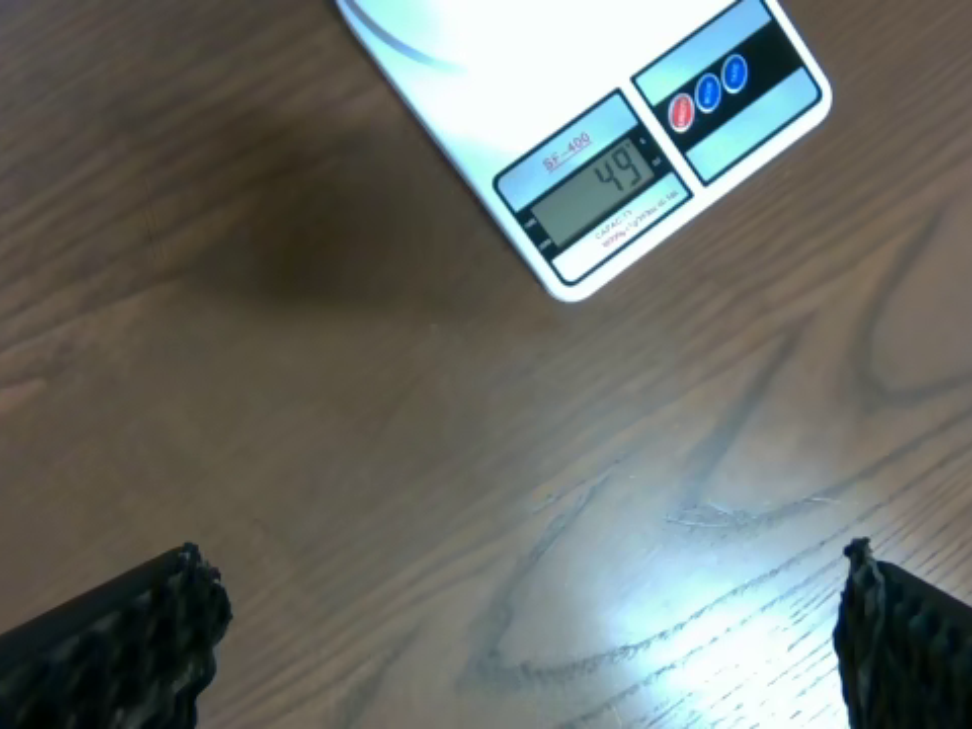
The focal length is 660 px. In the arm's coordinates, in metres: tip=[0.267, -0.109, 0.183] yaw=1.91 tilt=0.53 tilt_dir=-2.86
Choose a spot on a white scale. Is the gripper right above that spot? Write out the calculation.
White scale: pixel (606, 108)
Going straight down, the gripper lands at: (518, 477)
Error right in the picture ≈ 0.034 m
Error up in the picture ≈ 0.153 m
Picture right, in the arm's axes = (cos(yaw), sin(yaw)) = (cos(1.91), sin(1.91)) = (-0.333, 0.943)
Picture up, in the arm's axes = (-sin(yaw), cos(yaw)) = (-0.943, -0.333)
Move = error right × picture right + error up × picture up = 0.034 × (-0.333, 0.943) + 0.153 × (-0.943, -0.333) = (-0.156, -0.019) m
Goal = tip + move = (0.267, -0.109) + (-0.156, -0.019) = (0.111, -0.128) m
Length of the move = √((-0.156)² + (-0.019)²) = 0.157 m
Lined up (within 0.02 m)? 0.157 ≥ 0.02, so no
